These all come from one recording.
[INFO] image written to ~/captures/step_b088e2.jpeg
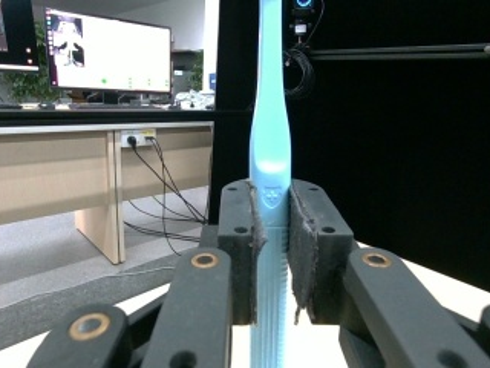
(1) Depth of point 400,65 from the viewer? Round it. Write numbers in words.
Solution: One hundred three centimetres.
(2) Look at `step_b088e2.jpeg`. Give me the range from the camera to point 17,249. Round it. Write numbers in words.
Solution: One hundred seventy-three centimetres.
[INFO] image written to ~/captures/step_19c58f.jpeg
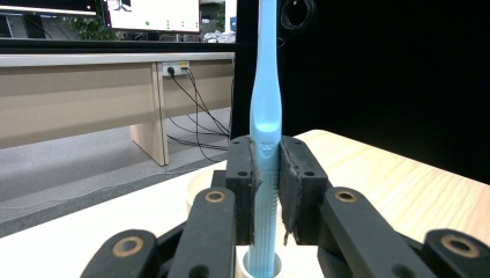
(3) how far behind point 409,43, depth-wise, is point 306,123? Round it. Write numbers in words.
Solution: Forty-one centimetres.
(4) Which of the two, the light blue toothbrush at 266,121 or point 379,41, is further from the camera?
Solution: Point 379,41.
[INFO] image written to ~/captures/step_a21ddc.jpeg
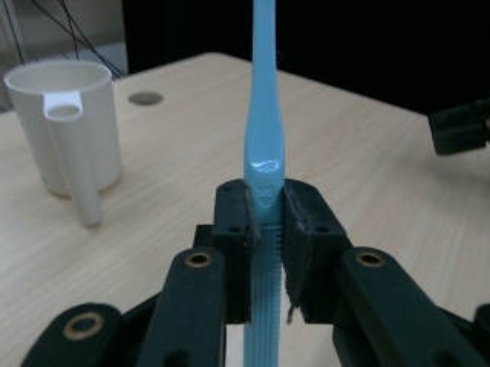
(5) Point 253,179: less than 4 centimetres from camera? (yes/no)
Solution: No.
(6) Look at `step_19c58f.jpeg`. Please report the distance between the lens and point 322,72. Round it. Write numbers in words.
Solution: One hundred eighteen centimetres.
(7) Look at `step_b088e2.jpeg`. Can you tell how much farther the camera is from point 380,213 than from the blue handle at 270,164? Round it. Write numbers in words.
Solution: One hundred four centimetres.
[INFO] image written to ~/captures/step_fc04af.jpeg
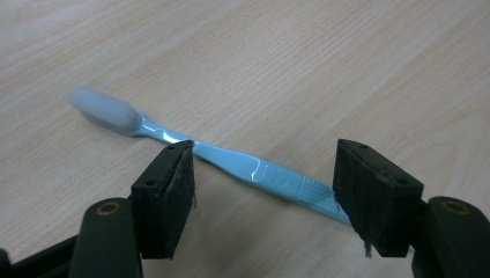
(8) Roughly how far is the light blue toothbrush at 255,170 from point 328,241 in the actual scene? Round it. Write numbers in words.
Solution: Five centimetres.
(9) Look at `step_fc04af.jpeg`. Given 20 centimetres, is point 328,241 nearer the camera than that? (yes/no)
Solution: Yes.
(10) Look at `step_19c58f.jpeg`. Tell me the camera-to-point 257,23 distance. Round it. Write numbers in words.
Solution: One hundred nineteen centimetres.
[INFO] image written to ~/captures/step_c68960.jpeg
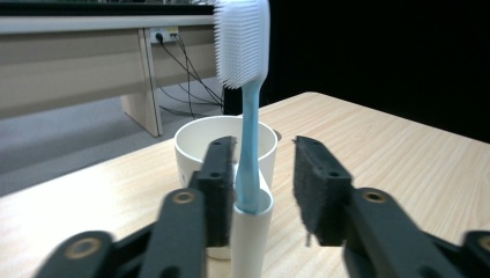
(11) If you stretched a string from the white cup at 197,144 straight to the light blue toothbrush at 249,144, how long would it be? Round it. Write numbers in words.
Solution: Thirteen centimetres.
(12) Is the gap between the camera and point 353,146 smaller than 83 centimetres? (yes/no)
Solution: Yes.
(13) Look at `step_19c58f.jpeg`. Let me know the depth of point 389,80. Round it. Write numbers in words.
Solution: Ninety-eight centimetres.
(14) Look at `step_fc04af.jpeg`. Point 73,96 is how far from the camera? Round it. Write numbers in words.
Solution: Ten centimetres.
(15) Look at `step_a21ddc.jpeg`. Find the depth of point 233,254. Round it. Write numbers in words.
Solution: Eight centimetres.
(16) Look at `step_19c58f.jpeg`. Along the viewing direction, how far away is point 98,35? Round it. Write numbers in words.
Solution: Three hundred thirty-four centimetres.
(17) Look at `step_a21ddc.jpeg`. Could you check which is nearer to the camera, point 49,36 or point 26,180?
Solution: Point 26,180.
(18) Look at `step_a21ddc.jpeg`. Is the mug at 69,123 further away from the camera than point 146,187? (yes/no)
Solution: No.
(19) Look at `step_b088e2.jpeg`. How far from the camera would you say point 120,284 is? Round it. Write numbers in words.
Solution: One hundred fifty centimetres.
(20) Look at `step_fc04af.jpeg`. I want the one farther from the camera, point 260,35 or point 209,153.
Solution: Point 260,35.
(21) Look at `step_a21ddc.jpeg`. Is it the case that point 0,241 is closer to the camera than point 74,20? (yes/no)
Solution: Yes.
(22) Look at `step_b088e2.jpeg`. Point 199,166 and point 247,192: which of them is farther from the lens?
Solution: Point 199,166.
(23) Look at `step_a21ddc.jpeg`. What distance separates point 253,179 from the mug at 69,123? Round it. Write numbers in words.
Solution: Sixteen centimetres.
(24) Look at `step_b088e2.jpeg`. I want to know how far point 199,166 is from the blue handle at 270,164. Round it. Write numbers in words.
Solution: One hundred sixty-four centimetres.
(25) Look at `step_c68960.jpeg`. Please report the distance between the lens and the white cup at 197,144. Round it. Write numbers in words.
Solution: Twenty-one centimetres.
